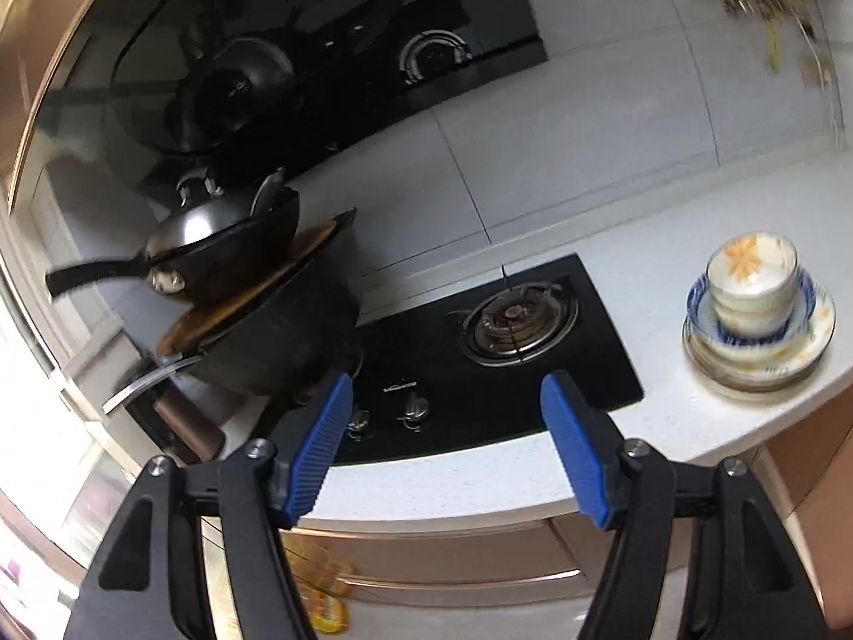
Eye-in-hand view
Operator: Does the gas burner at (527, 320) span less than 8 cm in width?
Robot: no
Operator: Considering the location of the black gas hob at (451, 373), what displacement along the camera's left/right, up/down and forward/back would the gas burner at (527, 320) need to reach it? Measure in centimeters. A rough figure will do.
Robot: 12 cm to the left / 8 cm down / 0 cm back
